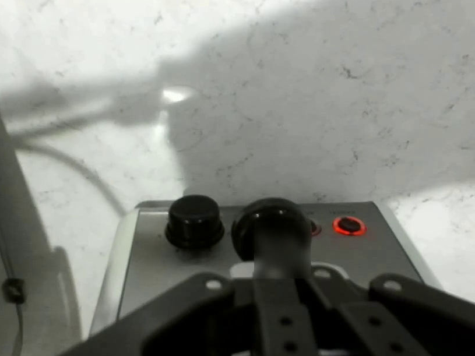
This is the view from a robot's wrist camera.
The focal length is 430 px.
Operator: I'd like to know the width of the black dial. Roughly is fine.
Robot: About 3 cm, judging by the image.
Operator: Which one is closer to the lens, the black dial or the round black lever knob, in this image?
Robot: The round black lever knob is in front.
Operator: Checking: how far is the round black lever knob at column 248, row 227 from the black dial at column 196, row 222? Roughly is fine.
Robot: Roughly 4 cm.
